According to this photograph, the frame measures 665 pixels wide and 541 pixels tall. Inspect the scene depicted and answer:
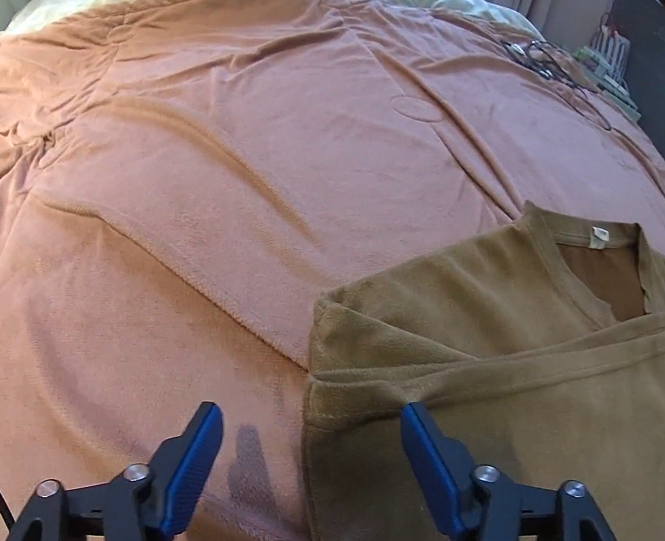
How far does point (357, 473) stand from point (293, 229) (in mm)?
136

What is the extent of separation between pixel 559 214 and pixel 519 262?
8.3cm

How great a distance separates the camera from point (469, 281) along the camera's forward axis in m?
0.173

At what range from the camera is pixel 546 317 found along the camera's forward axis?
0.169 m

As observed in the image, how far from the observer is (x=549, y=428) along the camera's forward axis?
130mm

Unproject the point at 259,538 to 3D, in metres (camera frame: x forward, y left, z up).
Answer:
(0.099, 0.029, -0.110)

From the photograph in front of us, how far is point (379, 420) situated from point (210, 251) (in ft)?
0.417

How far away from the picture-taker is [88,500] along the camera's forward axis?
50mm

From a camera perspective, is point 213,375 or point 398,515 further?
point 213,375

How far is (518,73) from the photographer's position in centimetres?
42.9

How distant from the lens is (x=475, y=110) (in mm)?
313

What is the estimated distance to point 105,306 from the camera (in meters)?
0.152

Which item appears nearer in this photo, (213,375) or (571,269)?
(213,375)

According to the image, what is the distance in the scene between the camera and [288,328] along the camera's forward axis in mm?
154

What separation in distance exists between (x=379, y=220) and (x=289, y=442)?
0.142 metres

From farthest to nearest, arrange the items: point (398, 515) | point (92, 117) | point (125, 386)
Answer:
1. point (92, 117)
2. point (125, 386)
3. point (398, 515)

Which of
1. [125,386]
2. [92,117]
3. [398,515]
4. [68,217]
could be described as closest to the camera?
[398,515]

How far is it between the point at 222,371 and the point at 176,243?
0.282 ft

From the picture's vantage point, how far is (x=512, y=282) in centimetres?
17.9

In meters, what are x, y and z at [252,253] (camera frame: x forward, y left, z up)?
(0.178, 0.044, 0.010)

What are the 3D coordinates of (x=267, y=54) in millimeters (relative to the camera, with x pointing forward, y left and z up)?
(347, 75, 282)

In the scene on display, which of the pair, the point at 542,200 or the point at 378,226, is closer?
the point at 378,226

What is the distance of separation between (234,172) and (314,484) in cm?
19.9
